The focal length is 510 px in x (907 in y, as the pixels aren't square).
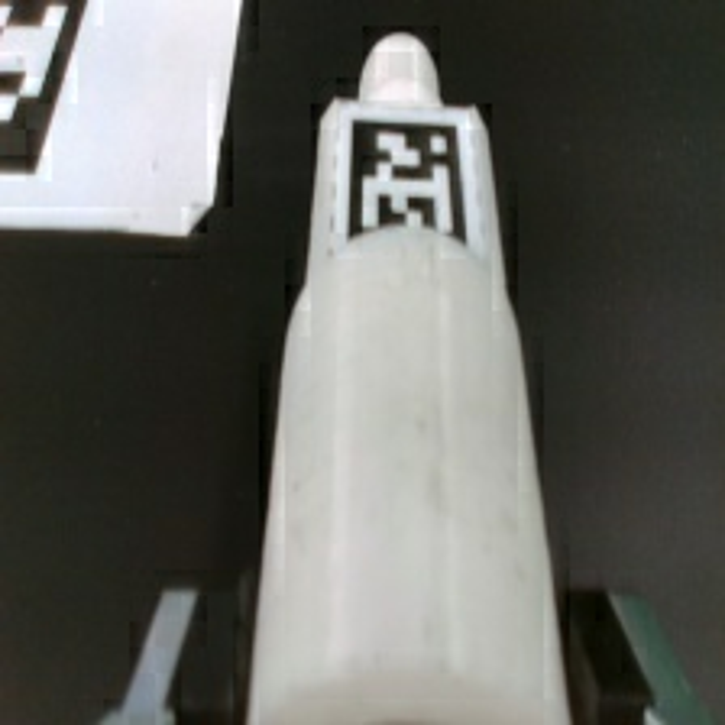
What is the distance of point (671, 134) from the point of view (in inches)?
5.90

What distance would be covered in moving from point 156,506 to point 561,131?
12.3 cm

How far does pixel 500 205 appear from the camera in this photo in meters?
0.141

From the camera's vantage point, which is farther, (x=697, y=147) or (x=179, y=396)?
(x=697, y=147)

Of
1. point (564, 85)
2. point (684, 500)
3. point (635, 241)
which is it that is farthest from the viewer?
point (564, 85)

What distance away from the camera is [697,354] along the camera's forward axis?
0.410 ft

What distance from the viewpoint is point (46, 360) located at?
4.88 inches

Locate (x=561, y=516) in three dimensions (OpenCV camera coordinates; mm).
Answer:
(42, 20, 111)

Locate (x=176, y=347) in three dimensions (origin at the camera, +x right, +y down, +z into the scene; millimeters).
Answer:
(-47, -1, 125)

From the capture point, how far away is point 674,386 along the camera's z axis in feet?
0.400

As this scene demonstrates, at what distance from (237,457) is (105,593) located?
3.0cm

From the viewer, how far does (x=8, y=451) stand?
4.57 inches

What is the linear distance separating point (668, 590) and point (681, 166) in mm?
75

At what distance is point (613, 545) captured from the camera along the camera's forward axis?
109mm

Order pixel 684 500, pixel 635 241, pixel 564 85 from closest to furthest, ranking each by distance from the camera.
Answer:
pixel 684 500, pixel 635 241, pixel 564 85

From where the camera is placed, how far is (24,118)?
15.0cm

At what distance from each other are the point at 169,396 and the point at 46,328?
0.113 ft

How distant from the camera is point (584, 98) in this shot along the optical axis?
15.5 cm

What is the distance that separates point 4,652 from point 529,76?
158 millimetres

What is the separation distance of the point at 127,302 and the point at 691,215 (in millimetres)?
149

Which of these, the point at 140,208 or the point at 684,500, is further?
the point at 140,208

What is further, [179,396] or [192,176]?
[192,176]

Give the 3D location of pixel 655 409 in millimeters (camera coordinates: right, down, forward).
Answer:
(67, 7, 120)
